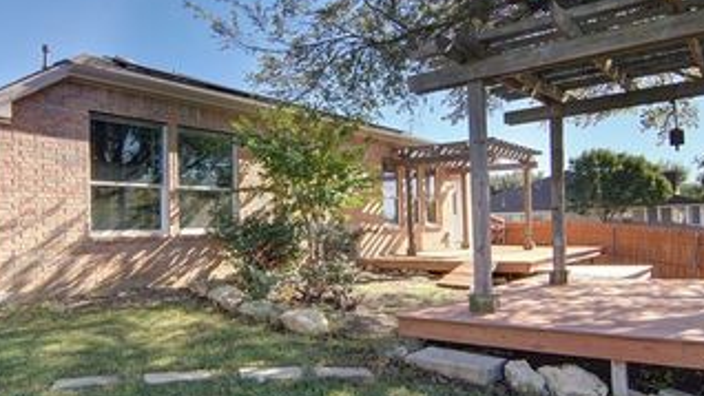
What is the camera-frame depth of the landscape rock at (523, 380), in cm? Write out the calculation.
Edge pixels: (504, 378), (544, 378)
Physical size across the view ≈ 28.6 cm
Size in pixels = 544 - 504 = 40 px
Focal length ≈ 640 px
Depth = focal length * physical size / size in pixels = 640 * 28.6 / 40 = 457.6 cm
